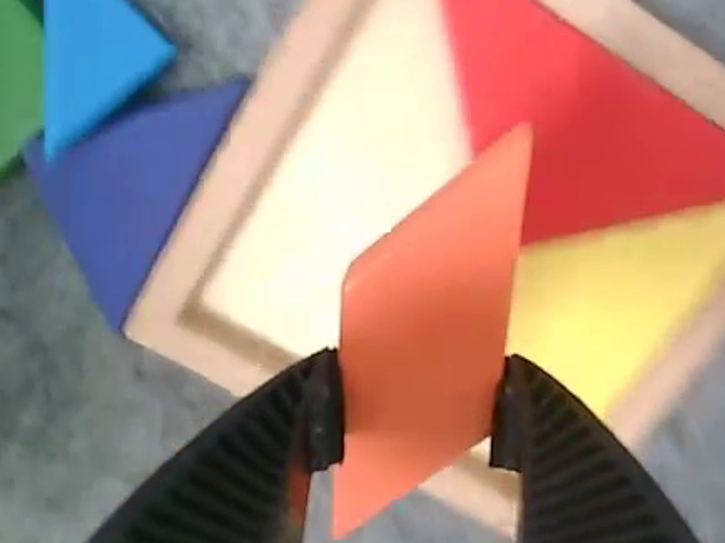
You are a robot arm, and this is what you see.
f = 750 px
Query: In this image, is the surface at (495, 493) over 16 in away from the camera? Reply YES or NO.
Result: NO
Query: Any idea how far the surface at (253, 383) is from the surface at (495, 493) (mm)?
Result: 67 mm
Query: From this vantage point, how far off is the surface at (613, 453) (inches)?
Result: 3.9 in
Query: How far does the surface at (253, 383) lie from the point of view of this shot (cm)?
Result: 19.2 cm
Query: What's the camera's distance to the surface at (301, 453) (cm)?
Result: 10.9 cm
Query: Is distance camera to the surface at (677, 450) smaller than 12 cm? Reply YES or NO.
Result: NO
